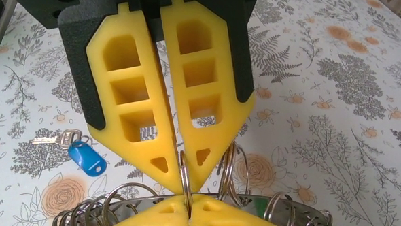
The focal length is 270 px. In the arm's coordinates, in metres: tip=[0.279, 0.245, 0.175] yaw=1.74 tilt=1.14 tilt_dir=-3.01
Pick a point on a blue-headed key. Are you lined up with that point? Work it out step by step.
Blue-headed key: pixel (89, 156)
Spot straight below the gripper: (188, 208)
Offset right in the picture ~ -0.088 m
Offset up in the picture ~ 0.109 m
Picture right, in the arm's axes = (cos(yaw), sin(yaw)) = (cos(1.74), sin(1.74)) = (-0.168, 0.986)
Picture up, in the arm's axes = (-sin(yaw), cos(yaw)) = (-0.986, -0.168)
Move = offset right * picture right + offset up * picture up = -0.088 * (-0.168, 0.986) + 0.109 * (-0.986, -0.168) = (-0.093, -0.105) m
New position = tip + move = (0.279, 0.245) + (-0.093, -0.105) = (0.186, 0.140) m
Distance to move = sqrt((-0.093)**2 + (-0.105)**2) = 0.140 m
Lined up (within 0.02 m)? 0.140 >= 0.02, so no
